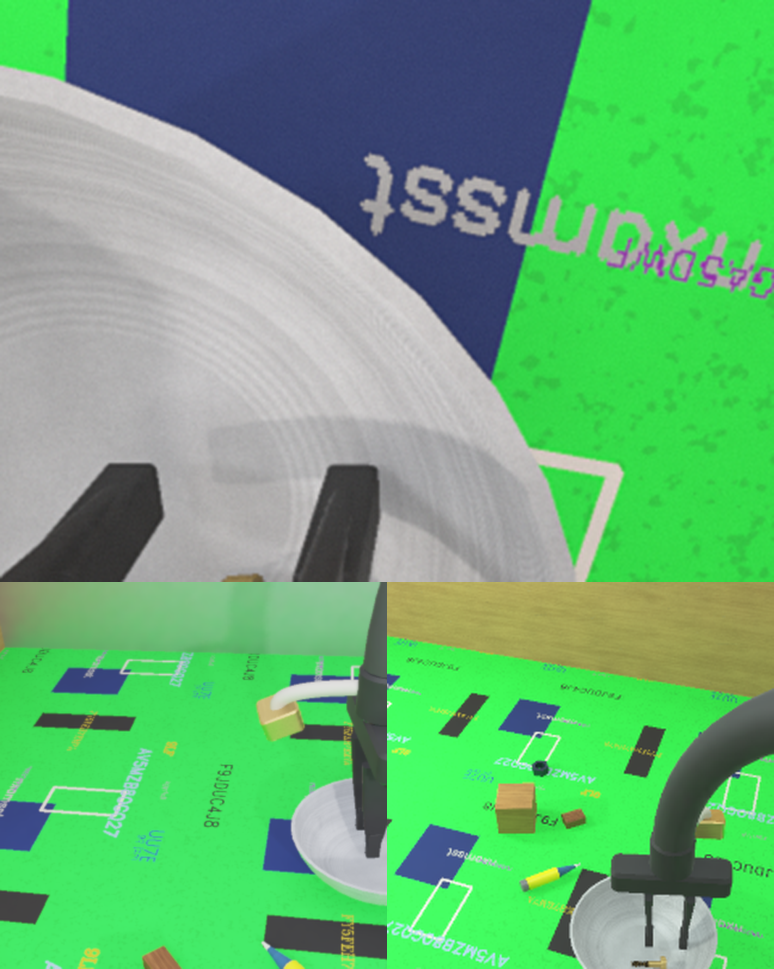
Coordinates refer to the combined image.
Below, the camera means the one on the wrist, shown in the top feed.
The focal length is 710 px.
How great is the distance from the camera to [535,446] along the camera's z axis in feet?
0.482

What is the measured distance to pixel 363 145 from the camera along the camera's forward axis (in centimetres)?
12.9

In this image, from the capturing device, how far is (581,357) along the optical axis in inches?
5.50

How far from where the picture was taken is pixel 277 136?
0.130m

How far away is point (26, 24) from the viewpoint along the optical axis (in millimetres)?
127

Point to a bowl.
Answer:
(168, 340)

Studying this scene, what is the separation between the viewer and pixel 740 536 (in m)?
0.151

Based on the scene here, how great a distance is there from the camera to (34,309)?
0.138 meters

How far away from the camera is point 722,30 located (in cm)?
11.9
